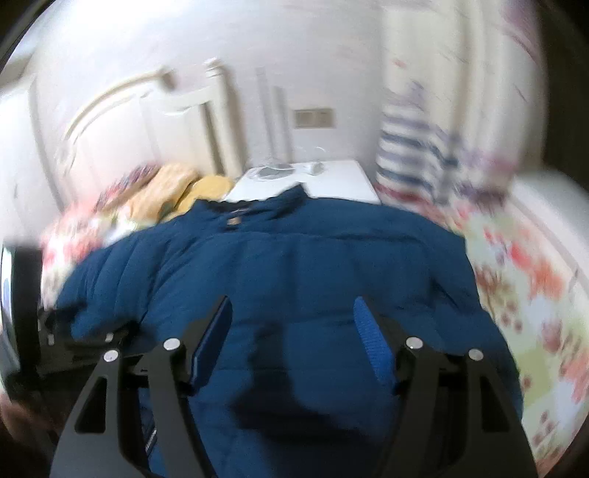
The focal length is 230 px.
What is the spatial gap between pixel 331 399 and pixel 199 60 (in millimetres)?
1176

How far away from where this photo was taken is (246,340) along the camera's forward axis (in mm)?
131

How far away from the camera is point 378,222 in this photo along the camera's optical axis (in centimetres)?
25.0

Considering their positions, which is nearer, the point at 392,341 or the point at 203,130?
the point at 392,341

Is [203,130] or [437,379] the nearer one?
[437,379]

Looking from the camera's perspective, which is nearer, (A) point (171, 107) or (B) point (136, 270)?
(B) point (136, 270)

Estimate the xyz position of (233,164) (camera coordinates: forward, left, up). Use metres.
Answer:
(0.972, 0.275, 0.360)

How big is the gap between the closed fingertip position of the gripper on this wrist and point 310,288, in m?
0.030

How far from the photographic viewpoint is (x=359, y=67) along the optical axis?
0.703 metres

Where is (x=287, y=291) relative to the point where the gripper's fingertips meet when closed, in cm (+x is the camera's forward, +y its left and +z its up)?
(2.7, 0.5, 0.3)

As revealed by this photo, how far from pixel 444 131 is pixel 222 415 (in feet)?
2.170

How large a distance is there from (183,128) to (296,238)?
99.8 cm

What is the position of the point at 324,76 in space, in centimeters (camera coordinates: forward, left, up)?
(75.0, -13.0, 68.9)

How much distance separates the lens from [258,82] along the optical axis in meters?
0.780

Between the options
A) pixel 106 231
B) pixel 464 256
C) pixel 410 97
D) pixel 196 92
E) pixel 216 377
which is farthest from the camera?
pixel 196 92

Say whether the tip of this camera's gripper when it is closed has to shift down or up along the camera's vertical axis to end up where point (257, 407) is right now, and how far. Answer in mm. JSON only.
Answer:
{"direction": "down", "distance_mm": 54}

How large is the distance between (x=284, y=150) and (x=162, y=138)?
2.047ft

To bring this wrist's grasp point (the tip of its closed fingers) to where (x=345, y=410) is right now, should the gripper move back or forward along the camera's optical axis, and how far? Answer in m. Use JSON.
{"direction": "back", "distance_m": 0.037}

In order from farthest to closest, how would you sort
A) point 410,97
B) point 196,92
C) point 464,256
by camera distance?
point 196,92 > point 410,97 > point 464,256

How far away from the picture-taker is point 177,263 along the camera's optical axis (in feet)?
0.662

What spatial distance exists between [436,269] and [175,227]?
33.3 cm

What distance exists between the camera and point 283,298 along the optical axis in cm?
15.2

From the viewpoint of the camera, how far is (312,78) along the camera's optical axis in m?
0.761

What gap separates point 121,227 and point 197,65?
0.838 meters

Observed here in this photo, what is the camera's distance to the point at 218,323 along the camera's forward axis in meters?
0.091

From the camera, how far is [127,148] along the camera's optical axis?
932 mm

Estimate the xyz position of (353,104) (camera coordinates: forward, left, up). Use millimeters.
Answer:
(814, -254, 588)
